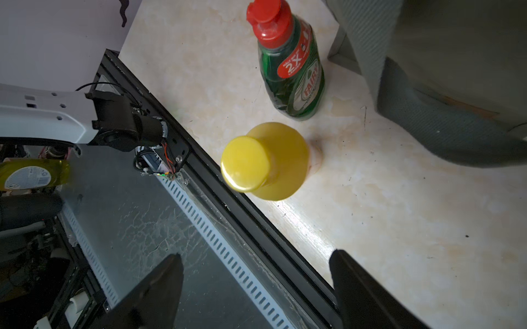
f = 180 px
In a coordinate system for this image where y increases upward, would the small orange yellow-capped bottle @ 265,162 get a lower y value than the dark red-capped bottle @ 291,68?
Yes.
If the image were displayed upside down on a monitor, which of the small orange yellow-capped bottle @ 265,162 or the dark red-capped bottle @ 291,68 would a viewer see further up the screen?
The small orange yellow-capped bottle.
